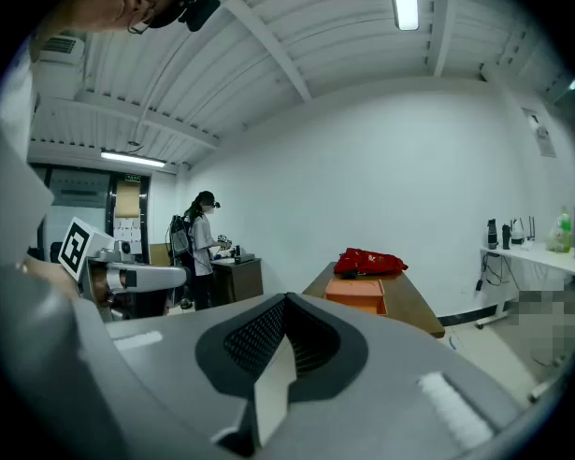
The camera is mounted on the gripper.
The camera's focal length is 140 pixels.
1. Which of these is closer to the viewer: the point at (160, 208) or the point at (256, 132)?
The point at (256, 132).
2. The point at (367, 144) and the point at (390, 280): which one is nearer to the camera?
The point at (390, 280).
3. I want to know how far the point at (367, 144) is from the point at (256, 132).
Around 1.53 meters.
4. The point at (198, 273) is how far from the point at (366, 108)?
Around 2.46 meters.
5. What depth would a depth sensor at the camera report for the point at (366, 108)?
Around 1.07 meters.
